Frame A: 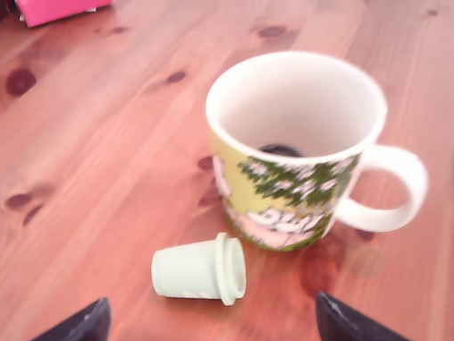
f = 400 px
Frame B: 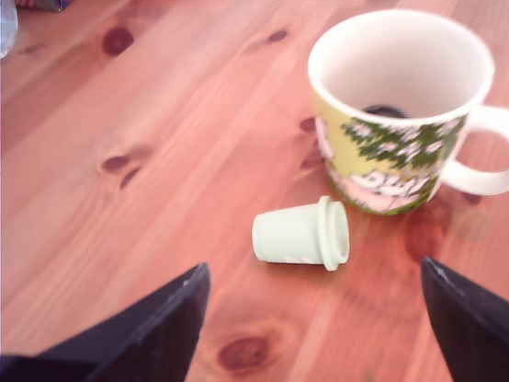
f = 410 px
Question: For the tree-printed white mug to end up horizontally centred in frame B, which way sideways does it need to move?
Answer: left

